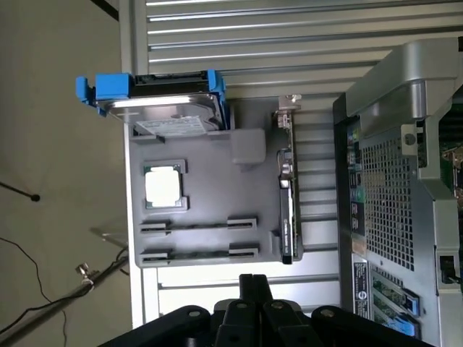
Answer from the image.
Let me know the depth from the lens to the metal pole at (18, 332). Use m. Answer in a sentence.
It's roughly 0.361 meters from the lens.
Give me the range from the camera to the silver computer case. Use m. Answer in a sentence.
Its depth is about 0.227 meters.
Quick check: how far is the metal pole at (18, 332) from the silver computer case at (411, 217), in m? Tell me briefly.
Best guess: 0.469 meters.
